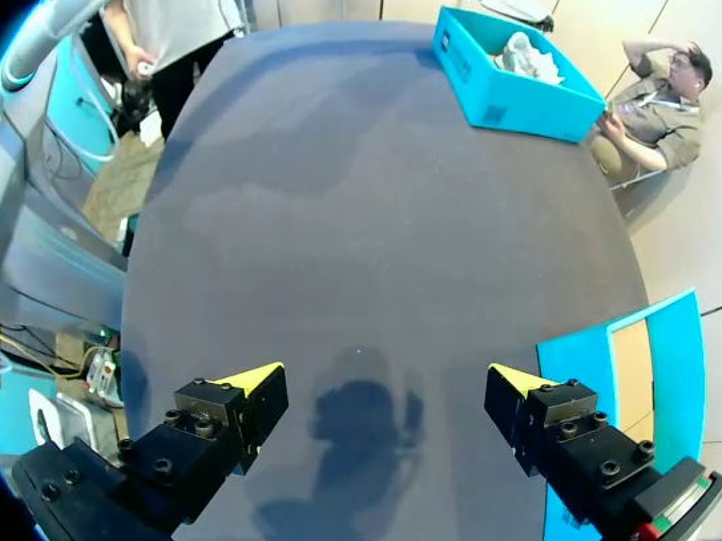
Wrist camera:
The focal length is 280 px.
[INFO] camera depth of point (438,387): 315 millimetres.
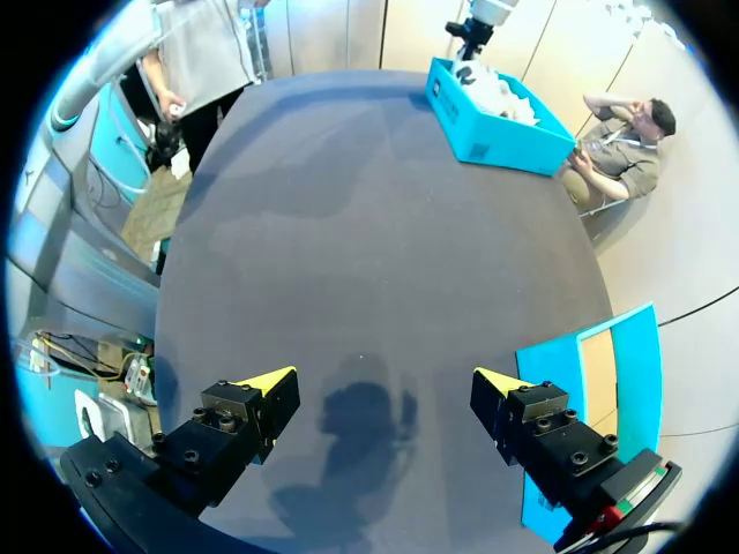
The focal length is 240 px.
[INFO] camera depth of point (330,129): 490 millimetres.
